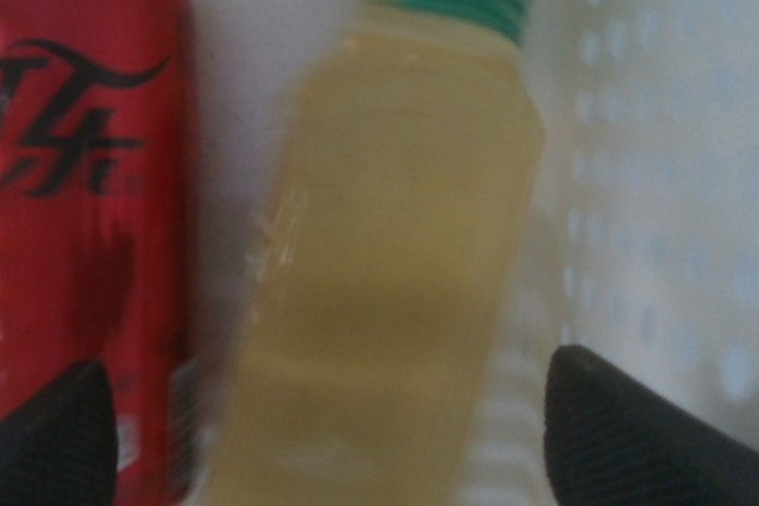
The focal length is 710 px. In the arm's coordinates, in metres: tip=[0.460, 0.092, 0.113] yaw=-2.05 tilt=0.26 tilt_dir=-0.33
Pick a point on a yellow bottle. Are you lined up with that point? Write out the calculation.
Yellow bottle: pixel (392, 270)
Where the gripper would land: (332, 330)
Offset right in the image ≈ 0.015 m
Offset up in the image ≈ 0.013 m
Image right, in the arm's axes = (cos(yaw), sin(yaw)) = (cos(-2.05), sin(-2.05)) = (-0.461, -0.887)
Image up, in the arm's axes = (-sin(yaw), cos(yaw)) = (0.887, -0.461)
Move = offset right × image right + offset up × image up = 0.015 × (-0.461, -0.887) + 0.013 × (0.887, -0.461) = (0.005, -0.019) m
New position = tip + move = (0.460, 0.092) + (0.005, -0.019) = (0.465, 0.073) m
Length of the move = √(0.005² + (-0.019)²) = 0.01965 m
Lined up (within 0.02 m)? 0.01965 < 0.02, so yes
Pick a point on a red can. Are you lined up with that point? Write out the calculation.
Red can: pixel (81, 211)
Where the gripper would land: (332, 330)
Offset right in the image ≈ -0.059 m
Offset up in the image ≈ 0.030 m
Image right, in the arm's axes = (cos(yaw), sin(yaw)) = (cos(-2.05), sin(-2.05)) = (-0.461, -0.887)
Image up, in the arm's axes = (-sin(yaw), cos(yaw)) = (0.887, -0.461)
Move = offset right × image right + offset up × image up = -0.059 × (-0.461, -0.887) + 0.030 × (0.887, -0.461) = (0.054, 0.039) m
New position = tip + move = (0.460, 0.092) + (0.054, 0.039) = (0.514, 0.131) m
Length of the move = √(0.054² + 0.039²) = 0.067 m
Lined up (within 0.02 m)? 0.067 ≥ 0.02, so no
